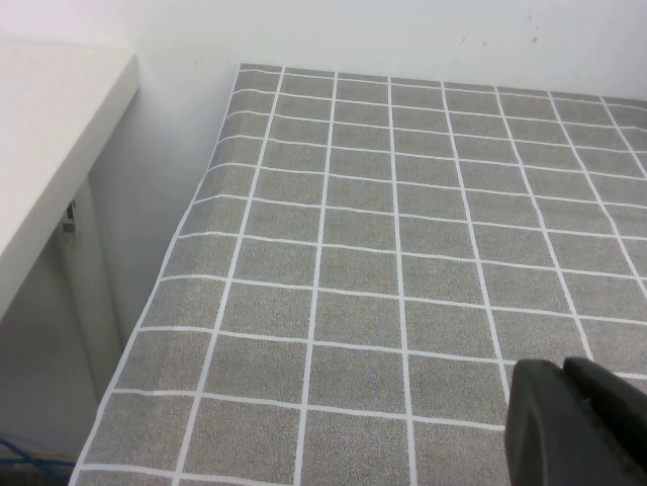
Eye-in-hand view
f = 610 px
Roughly how far is point x=330, y=43 from point x=530, y=18 in the actual scene? -> My estimate is 18.8cm.
Roughly how far is point x=433, y=145 from point x=486, y=194 in the actual scene? -> My estimate is 8.0cm.
Roughly how far is point x=300, y=227 from point x=471, y=344 in the actual scene? -> My estimate is 14.2cm.
How far off is point x=216, y=91 from whoever took this picture? -> I'd estimate 61.4cm.
